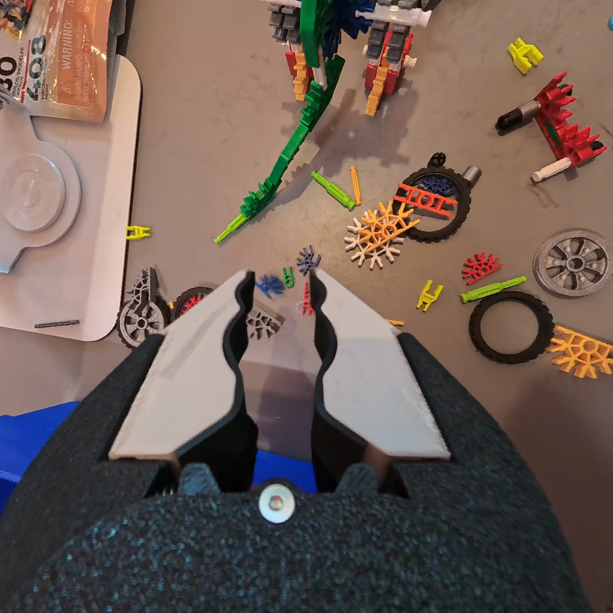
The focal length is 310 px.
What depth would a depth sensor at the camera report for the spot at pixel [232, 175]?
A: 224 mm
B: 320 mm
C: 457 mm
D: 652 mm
A
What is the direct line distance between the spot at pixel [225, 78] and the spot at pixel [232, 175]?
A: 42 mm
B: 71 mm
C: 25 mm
B
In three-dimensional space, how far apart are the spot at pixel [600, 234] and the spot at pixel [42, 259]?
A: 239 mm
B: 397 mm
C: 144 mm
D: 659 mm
B
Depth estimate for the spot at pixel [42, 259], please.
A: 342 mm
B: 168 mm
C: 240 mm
C
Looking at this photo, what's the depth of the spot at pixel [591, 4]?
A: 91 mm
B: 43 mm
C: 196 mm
C
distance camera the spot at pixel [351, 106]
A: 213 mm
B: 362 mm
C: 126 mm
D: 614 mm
A
